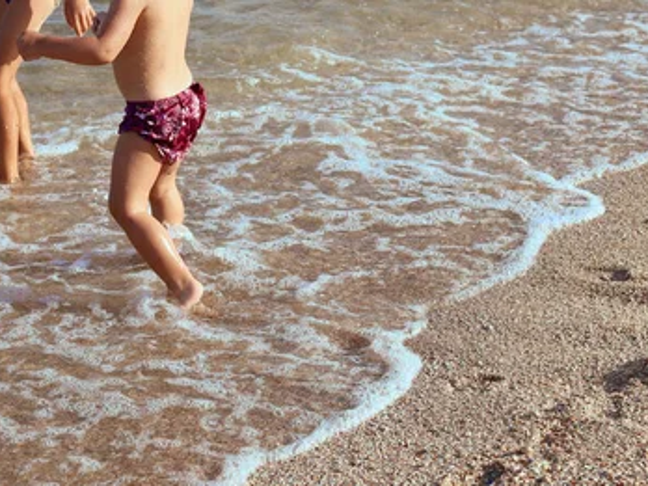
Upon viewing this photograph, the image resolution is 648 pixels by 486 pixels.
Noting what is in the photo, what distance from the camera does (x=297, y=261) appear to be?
17.1 feet

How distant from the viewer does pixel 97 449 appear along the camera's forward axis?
12.0 feet

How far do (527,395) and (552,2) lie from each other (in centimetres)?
742

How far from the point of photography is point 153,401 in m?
3.97

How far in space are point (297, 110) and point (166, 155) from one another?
2.94m

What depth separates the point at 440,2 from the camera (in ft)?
34.4

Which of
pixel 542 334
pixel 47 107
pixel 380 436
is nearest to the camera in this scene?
pixel 380 436

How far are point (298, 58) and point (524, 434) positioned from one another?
17.6 ft

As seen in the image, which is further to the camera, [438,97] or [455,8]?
[455,8]

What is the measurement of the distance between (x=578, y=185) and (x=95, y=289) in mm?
2508

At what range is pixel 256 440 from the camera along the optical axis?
373 centimetres

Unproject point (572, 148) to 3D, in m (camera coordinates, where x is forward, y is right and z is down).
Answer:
(6.80, 1.31, -0.50)

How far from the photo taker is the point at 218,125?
710 centimetres

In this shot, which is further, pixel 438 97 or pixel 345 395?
pixel 438 97

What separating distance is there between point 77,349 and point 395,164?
8.46 feet

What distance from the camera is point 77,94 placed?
7.68 m

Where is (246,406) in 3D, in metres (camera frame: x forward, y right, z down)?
(3.95, -0.24, 0.51)

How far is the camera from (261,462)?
3.60 metres

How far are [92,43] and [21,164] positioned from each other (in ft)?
7.70

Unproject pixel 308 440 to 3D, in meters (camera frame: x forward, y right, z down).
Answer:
(3.71, -0.05, 0.57)

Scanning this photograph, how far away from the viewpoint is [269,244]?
5382 mm

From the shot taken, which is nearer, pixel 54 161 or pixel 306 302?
pixel 306 302

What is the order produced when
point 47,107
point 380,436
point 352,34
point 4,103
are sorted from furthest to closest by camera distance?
1. point 352,34
2. point 47,107
3. point 4,103
4. point 380,436
